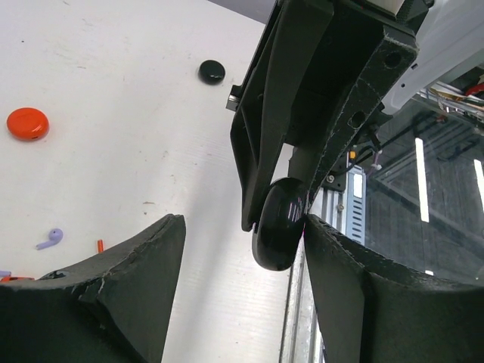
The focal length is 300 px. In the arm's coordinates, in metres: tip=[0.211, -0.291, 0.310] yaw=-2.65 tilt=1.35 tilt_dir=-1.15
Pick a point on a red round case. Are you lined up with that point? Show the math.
Red round case: at (27, 123)
Spot straight below the gripper: (186, 289)
Offset right in the picture ≈ -0.243 m
Offset up in the picture ≈ 0.206 m
Picture right, in the arm's axes = (cos(yaw), sin(yaw)) = (cos(-2.65), sin(-2.65)) = (-0.882, -0.472)
Picture up, in the arm's axes = (-sin(yaw), cos(yaw)) = (0.472, -0.882)
Move = offset right * picture right + offset up * picture up = -0.243 * (-0.882, -0.472) + 0.206 * (0.472, -0.882) = (0.312, -0.067) m
Target = tip + move = (0.211, -0.291) + (0.312, -0.067) = (0.523, -0.358) m
Length of the move = sqrt(0.312^2 + (-0.067)^2) = 0.319 m
Lined up (within 0.02 m)? 0.319 >= 0.02, so no
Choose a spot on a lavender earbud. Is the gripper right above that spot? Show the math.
Lavender earbud: at (52, 240)
Spot straight below the gripper: (186, 289)
Offset right in the picture ≈ -0.175 m
Offset up in the picture ≈ 0.050 m
Picture right, in the arm's axes = (cos(yaw), sin(yaw)) = (cos(-2.65), sin(-2.65)) = (-0.882, -0.472)
Picture up, in the arm's axes = (-sin(yaw), cos(yaw)) = (0.472, -0.882)
Move = offset right * picture right + offset up * picture up = -0.175 * (-0.882, -0.472) + 0.050 * (0.472, -0.882) = (0.178, 0.038) m
Target = tip + move = (0.211, -0.291) + (0.178, 0.038) = (0.389, -0.253) m
Length of the move = sqrt(0.178^2 + 0.038^2) = 0.182 m
Lined up (within 0.02 m)? 0.182 >= 0.02, so no
